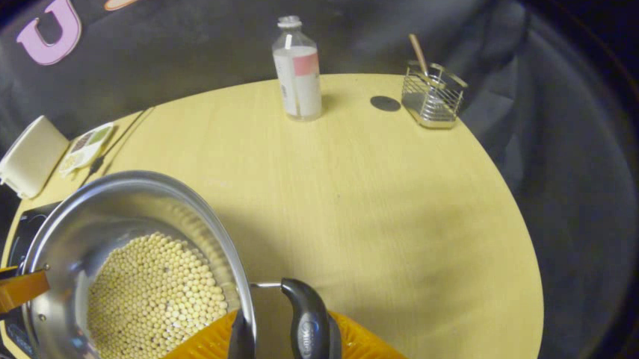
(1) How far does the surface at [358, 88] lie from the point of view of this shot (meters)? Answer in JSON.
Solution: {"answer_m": 0.472}
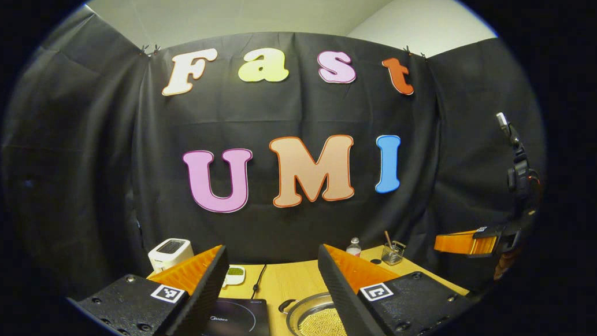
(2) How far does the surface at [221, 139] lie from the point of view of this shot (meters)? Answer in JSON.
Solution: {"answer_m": 0.685}
